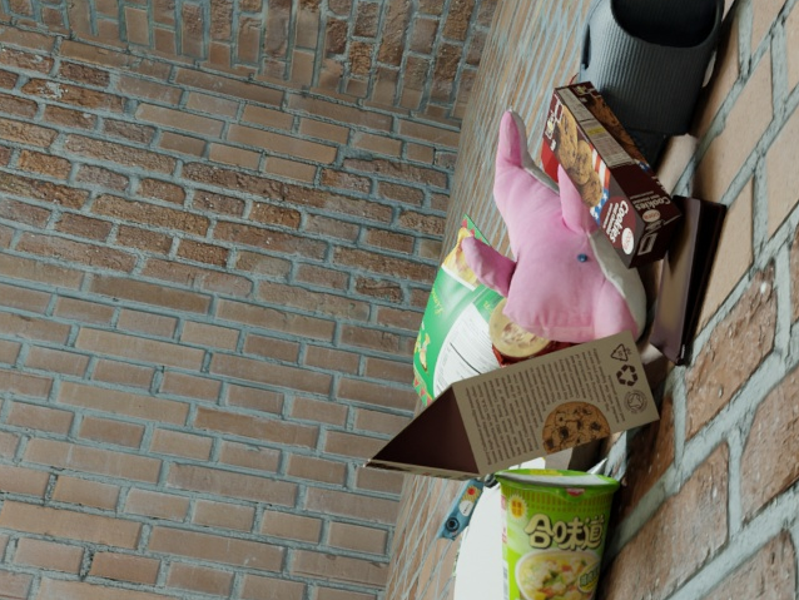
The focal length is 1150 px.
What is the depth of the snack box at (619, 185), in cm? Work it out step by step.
Opposite edges: (551, 98), (663, 257)
Real span ≈ 14.5 cm
Span in pixels = √((663 - 551)² + (257 - 98)²) = 194 px
Distance from the camera = focal length · real span / span in pixels = 1150 · 14.5 / 194 = 86.0 cm
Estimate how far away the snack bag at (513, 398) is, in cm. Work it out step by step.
Opposite edges: (366, 465), (645, 372)
Real span ≈ 21.8 cm
Span in pixels = √((645 - 366)² + (465 - 372)²) = 294 px
Distance from the camera = focal length · real span / span in pixels = 1150 · 21.8 / 294 = 85.3 cm
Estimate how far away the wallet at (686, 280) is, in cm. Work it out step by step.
Opposite edges: (702, 199), (666, 359)
Real span ≈ 11.8 cm
Span in pixels = √((702 - 666)² + (359 - 199)²) = 164 px
Distance from the camera = focal length · real span / span in pixels = 1150 · 11.8 / 164 = 82.7 cm
